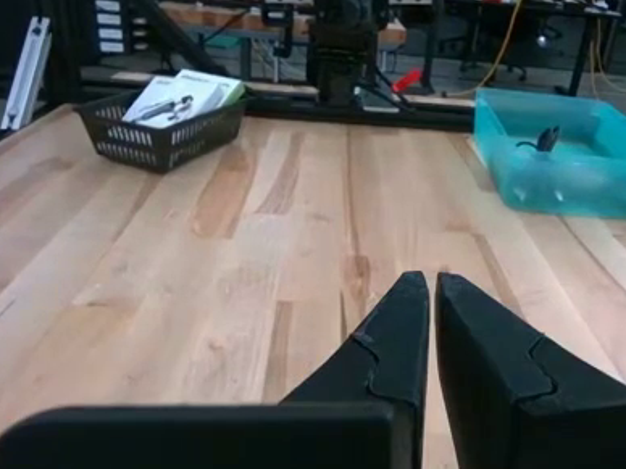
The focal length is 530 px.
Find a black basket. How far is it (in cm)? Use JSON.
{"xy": [155, 149], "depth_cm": 51.2}
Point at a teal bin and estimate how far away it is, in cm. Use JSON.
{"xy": [610, 173], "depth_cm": 51.4}
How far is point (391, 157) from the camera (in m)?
0.630
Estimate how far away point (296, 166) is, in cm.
57.5
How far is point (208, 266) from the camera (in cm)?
39.1
